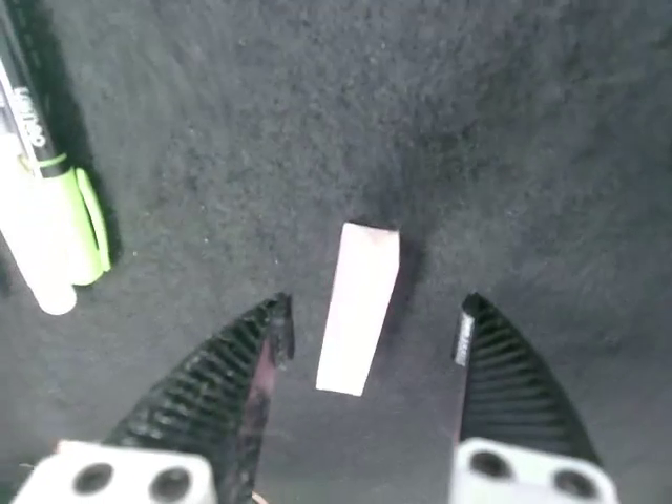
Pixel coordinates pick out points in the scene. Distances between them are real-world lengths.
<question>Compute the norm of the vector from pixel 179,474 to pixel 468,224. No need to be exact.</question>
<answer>95 millimetres.</answer>
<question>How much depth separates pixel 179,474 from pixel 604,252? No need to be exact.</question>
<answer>58 millimetres.</answer>
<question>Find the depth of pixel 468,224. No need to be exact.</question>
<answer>134 millimetres.</answer>
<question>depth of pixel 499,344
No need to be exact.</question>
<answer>107 millimetres.</answer>
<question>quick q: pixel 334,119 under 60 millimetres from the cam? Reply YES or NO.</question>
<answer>NO.</answer>
